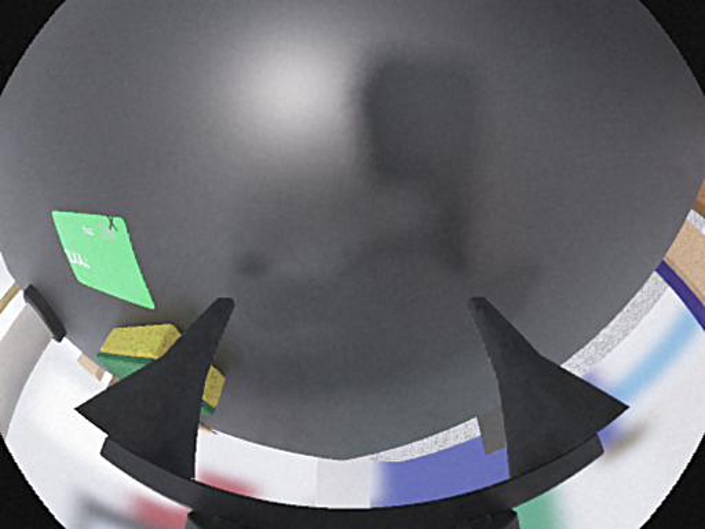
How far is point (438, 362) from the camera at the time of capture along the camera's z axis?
0.391 ft

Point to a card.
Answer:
[102,255]

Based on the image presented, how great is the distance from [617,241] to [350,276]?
0.467 feet

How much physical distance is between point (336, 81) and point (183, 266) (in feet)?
0.28

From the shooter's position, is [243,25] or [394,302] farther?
[394,302]

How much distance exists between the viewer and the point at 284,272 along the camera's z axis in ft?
0.27

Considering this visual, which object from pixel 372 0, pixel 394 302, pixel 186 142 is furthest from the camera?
pixel 394 302

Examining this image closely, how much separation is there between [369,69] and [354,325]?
91mm

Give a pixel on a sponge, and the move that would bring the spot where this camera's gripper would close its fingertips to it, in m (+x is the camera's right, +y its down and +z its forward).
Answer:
(150,349), offset (-0.103, 0.030, 0.010)

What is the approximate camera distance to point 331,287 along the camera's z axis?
0.287ft

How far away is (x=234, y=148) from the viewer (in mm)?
58

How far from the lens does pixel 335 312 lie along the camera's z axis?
9.5 centimetres

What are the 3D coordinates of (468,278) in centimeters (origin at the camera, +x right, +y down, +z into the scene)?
(4.4, 0.6, 8.5)

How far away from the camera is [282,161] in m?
0.06

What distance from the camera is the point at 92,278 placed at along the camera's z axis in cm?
8.8

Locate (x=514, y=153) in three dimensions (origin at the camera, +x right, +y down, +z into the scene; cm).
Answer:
(4.9, -3.4, 5.7)

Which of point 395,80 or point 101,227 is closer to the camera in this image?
point 395,80

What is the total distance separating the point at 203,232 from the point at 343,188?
0.169ft

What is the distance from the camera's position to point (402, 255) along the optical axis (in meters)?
0.08
